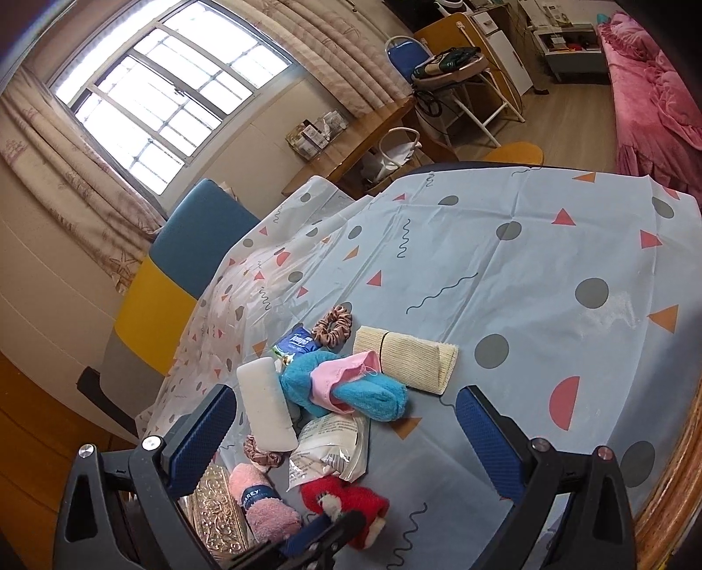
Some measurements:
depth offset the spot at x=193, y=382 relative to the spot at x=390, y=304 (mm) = 401
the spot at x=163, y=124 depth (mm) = 927
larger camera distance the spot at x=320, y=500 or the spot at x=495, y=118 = spot at x=495, y=118
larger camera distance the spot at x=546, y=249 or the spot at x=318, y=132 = spot at x=318, y=132
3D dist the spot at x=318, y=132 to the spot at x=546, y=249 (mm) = 1231
